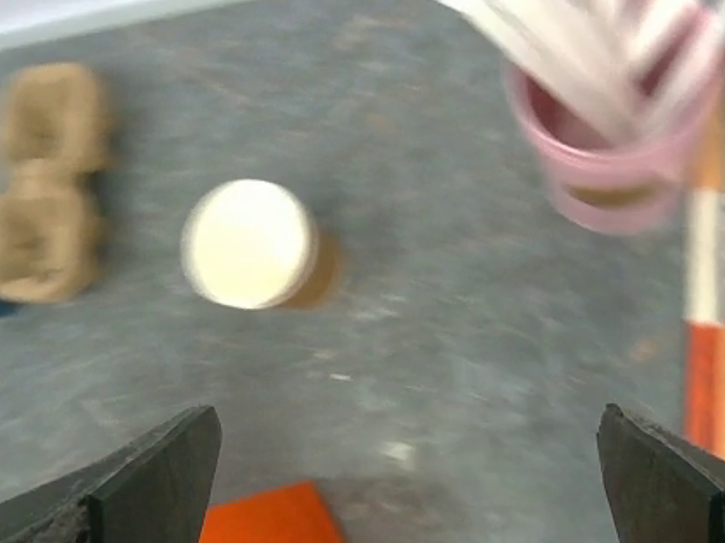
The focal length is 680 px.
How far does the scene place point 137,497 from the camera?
10.6 centimetres

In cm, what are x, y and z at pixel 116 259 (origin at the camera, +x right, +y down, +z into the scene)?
(-22.8, -1.0, 65.2)

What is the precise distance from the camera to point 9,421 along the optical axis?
0.664 meters

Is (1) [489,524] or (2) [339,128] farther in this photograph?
(2) [339,128]

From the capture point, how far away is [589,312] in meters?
0.477

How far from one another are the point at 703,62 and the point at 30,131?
1.915 feet

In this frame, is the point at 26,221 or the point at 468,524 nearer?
the point at 468,524

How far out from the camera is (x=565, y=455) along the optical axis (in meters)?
0.463

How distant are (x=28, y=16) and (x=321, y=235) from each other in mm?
444

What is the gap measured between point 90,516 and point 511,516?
0.428 metres

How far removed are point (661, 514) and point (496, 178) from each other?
439 mm

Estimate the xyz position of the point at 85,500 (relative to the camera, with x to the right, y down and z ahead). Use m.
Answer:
(-0.038, 0.031, 0.093)

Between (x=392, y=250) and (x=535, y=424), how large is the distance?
0.581ft

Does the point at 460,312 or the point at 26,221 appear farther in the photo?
the point at 26,221

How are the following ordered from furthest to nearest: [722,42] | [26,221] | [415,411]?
1. [26,221]
2. [415,411]
3. [722,42]

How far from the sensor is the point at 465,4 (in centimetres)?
33.9

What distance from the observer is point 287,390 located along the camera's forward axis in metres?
0.557

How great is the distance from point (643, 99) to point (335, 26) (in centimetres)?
30.3

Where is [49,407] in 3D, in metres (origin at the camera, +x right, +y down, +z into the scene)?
(-0.294, 0.129, 0.648)

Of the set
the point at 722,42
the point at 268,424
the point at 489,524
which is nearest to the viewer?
the point at 722,42

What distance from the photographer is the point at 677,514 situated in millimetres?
99

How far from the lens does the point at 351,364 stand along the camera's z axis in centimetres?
54.0

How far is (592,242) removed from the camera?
0.487 meters
